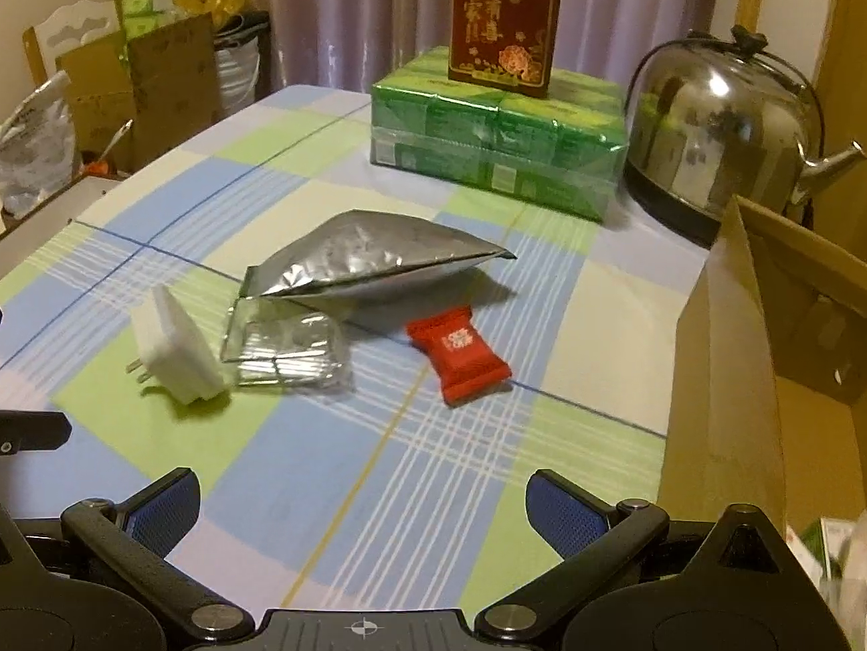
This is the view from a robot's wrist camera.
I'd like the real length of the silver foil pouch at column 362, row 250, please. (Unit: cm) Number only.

16.2

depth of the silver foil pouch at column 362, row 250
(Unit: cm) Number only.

31.8

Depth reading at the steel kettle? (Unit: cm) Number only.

36.1

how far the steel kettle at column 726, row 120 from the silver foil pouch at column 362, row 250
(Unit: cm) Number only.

40.2

